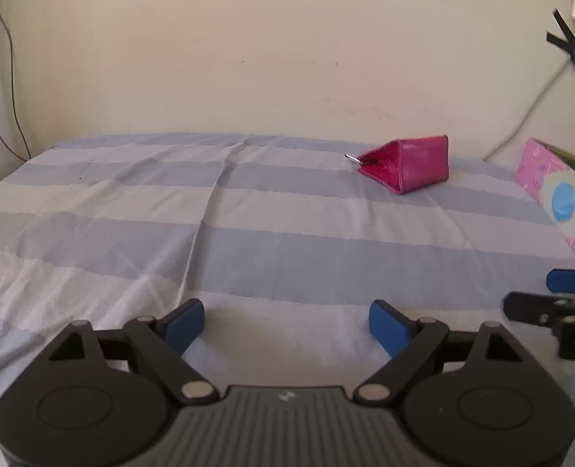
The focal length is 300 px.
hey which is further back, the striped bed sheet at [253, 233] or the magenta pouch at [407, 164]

magenta pouch

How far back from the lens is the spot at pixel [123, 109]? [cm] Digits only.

39.0

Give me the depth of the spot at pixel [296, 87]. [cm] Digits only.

37.0

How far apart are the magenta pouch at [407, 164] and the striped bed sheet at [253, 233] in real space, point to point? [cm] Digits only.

15.7

